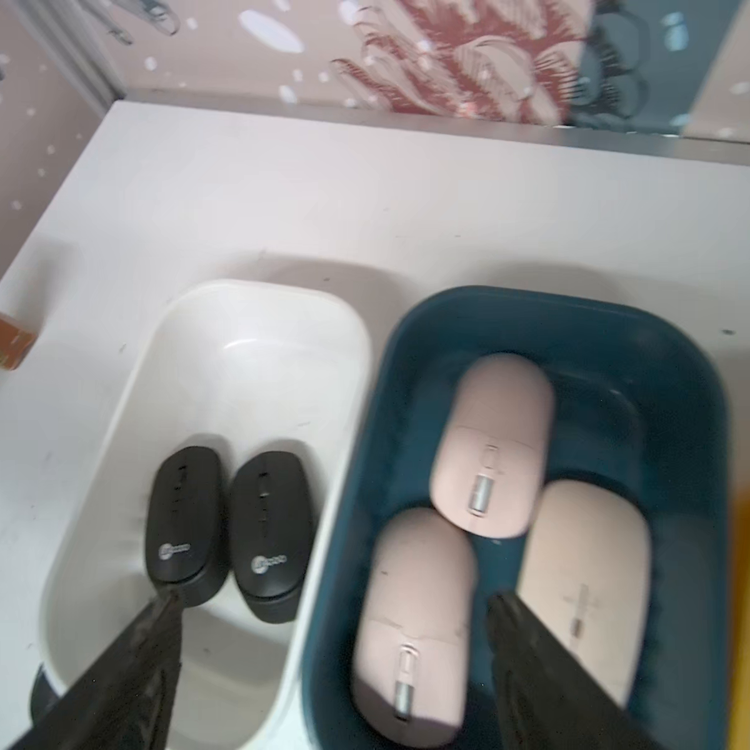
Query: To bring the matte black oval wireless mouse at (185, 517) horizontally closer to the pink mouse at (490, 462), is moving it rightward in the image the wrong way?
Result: No.
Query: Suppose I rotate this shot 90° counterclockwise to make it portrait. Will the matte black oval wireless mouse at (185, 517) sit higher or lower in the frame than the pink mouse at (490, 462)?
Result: Lower.
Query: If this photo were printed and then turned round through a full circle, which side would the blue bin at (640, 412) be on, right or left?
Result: Right.
